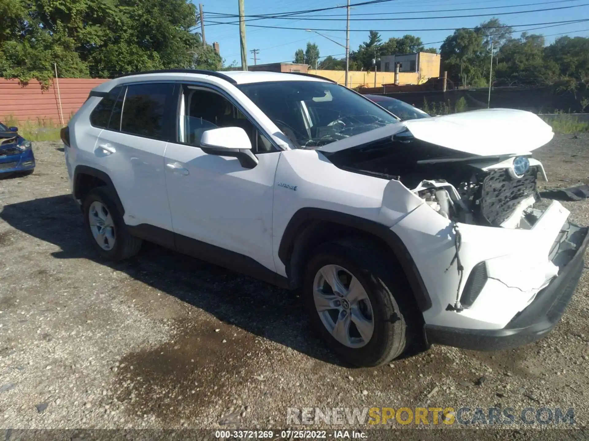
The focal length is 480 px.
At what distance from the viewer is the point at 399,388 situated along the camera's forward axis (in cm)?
289

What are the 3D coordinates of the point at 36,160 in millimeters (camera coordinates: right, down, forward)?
(-6700, -1555, 12344)

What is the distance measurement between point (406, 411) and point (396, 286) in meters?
0.70

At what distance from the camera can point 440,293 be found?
100 inches

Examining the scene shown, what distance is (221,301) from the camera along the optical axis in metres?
4.06

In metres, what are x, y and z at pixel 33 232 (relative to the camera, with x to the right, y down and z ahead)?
(-3.33, 0.15, 6.07)

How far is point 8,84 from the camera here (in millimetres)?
20438

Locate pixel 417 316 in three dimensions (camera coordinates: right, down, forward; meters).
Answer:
(0.72, 0.56, 2.79)

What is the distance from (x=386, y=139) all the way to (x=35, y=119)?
22.3 m

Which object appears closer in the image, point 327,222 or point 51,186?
point 327,222

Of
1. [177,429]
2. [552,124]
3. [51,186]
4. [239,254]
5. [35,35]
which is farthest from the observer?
[35,35]

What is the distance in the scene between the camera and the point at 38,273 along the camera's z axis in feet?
15.6

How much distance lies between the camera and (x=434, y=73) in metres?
72.0

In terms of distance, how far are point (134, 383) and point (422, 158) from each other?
7.66 feet

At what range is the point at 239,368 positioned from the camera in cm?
312

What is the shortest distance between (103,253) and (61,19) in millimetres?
25430

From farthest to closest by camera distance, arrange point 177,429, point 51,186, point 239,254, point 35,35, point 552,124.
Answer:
point 35,35, point 552,124, point 51,186, point 239,254, point 177,429

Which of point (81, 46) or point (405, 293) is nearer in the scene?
point (405, 293)

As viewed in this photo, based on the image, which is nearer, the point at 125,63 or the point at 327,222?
the point at 327,222

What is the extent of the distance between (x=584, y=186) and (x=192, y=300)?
3.15 m

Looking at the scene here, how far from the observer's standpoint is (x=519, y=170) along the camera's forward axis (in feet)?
9.68

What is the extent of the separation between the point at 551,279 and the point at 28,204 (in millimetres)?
7435

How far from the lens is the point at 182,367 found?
3148mm
